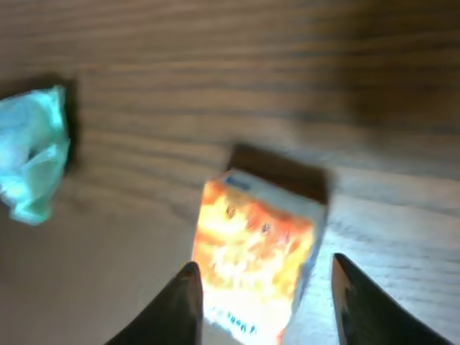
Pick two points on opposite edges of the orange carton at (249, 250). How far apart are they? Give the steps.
Physical size ≈ 6.8 cm
Edges: (222, 327), (273, 185)
Size in pixels = √((273 - 222)² + (327 - 185)²) = 151 px
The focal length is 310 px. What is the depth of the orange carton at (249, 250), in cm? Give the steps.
Depth = focal length × physical size / size in pixels = 310 × 6.8 / 151 = 14.0 cm
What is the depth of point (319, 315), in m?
0.16
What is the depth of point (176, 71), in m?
0.16
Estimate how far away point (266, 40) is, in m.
0.14
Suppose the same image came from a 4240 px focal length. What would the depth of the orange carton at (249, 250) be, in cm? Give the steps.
Depth = focal length × physical size / size in pixels = 4240 × 6.8 / 151 = 190.9 cm
